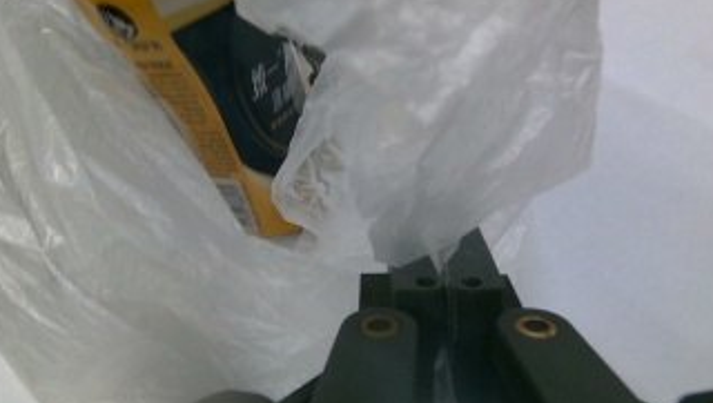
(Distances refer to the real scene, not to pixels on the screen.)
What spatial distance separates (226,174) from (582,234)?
0.485 feet

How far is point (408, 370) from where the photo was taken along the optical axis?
6.0 centimetres

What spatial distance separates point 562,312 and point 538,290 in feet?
0.041

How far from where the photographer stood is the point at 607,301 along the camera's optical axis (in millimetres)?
182

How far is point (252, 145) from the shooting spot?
17.5 centimetres

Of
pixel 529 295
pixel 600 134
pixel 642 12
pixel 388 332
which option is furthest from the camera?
pixel 642 12

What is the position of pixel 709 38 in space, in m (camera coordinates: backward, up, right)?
(-0.261, 0.091, 0.197)

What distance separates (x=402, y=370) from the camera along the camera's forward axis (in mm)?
60

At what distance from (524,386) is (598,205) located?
0.173m

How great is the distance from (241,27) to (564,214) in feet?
0.496

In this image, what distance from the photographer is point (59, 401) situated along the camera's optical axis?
0.188 m

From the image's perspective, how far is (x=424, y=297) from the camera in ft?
0.263

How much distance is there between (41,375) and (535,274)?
0.200 meters

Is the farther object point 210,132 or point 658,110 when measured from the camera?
point 658,110

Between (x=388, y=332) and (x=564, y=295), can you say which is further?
(x=564, y=295)

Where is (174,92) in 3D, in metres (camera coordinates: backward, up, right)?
(-0.154, 0.034, -0.056)

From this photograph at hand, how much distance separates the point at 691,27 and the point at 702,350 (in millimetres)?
195

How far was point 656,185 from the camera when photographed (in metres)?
0.209

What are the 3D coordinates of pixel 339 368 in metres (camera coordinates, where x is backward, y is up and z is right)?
(-0.061, -0.021, -0.002)

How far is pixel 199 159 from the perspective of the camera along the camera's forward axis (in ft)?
0.606

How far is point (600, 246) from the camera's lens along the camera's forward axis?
0.645 feet

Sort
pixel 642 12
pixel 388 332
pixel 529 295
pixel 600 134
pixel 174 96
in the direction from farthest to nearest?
1. pixel 642 12
2. pixel 600 134
3. pixel 529 295
4. pixel 174 96
5. pixel 388 332

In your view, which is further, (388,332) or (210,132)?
(210,132)
